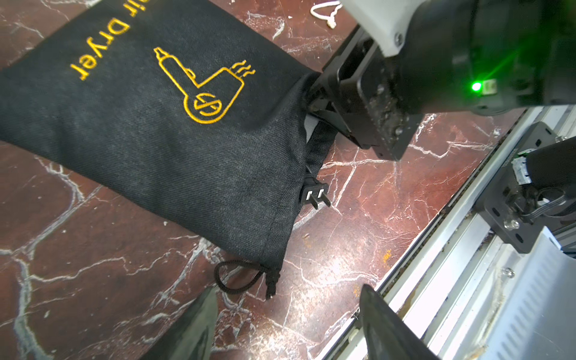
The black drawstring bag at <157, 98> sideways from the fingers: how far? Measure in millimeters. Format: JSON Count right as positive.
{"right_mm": -101}
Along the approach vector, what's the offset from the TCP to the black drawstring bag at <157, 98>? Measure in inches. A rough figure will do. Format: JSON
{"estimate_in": 4}
